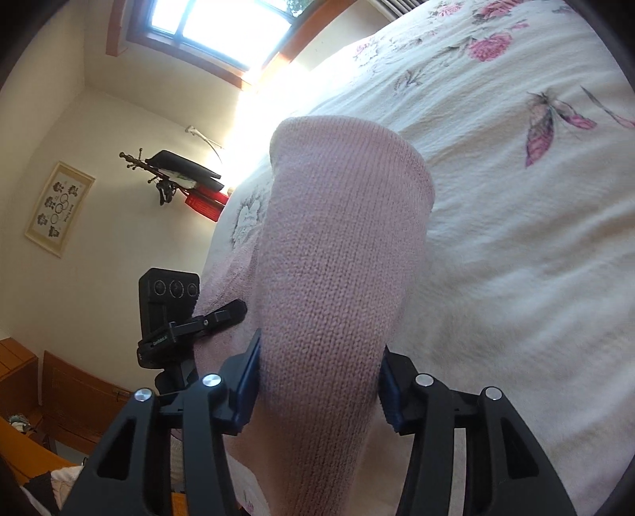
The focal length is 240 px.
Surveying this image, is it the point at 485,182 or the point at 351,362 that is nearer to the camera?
the point at 351,362

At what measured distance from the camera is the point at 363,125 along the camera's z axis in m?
0.12

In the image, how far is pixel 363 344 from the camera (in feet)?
0.30

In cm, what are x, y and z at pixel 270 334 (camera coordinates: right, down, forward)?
(-2.0, 2.7, 9.8)

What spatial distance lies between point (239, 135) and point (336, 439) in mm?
2671

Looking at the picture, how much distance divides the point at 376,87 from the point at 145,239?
2265 millimetres

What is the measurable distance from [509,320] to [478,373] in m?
0.04

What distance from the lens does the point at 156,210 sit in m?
1.90

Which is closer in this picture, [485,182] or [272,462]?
[272,462]

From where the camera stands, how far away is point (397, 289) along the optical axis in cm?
10.5

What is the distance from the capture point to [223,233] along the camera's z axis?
2.343ft

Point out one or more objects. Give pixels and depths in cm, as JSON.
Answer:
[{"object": "bedspread", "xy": [516, 199], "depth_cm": 13.2}, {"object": "coat rack", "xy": [175, 179], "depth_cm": 178.4}]

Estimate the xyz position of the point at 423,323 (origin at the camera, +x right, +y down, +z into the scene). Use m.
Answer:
(0.083, 0.042, 0.176)

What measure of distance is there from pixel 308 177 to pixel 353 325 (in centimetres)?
7.5

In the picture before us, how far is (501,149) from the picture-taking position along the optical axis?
0.473 feet

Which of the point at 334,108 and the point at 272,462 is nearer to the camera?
the point at 272,462

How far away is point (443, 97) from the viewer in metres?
0.21

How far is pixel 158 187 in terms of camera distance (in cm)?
179.4
